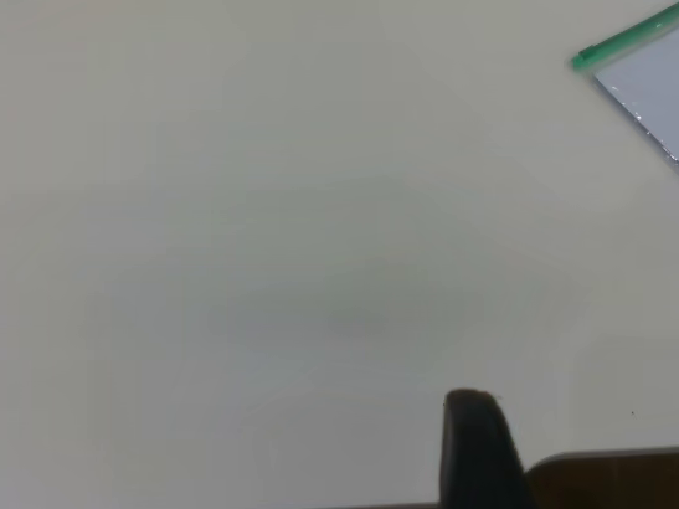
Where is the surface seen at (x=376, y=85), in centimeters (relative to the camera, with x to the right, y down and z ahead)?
(2.9, -13.0, 58.8)

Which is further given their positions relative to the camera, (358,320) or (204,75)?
(204,75)

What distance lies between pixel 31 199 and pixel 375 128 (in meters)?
0.255

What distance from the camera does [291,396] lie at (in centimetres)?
47.6

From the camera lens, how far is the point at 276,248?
0.525m

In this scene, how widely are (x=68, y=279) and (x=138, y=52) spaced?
0.660ft

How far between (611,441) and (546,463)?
0.135 ft

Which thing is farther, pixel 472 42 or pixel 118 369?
pixel 472 42

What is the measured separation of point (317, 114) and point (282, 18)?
0.102m

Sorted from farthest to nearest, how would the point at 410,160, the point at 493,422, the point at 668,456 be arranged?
the point at 410,160 > the point at 668,456 > the point at 493,422

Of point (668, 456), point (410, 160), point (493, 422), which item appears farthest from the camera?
point (410, 160)

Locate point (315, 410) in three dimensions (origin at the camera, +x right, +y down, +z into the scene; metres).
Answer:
(-0.015, 0.097, 0.471)

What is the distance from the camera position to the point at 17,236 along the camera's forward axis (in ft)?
1.757

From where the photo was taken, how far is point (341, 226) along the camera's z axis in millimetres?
531

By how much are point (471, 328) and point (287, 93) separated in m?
0.233

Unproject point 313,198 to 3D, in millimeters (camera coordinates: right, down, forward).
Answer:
(-19, -40, 543)

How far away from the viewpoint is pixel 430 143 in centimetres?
56.1

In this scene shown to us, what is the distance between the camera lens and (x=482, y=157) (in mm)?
554

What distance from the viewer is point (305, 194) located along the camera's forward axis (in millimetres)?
545

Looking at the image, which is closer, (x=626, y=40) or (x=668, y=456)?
(x=668, y=456)

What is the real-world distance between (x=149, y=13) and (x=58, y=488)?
38.0 centimetres

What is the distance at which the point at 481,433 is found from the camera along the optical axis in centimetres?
10.8

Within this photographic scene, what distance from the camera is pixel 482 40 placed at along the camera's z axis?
60.4cm
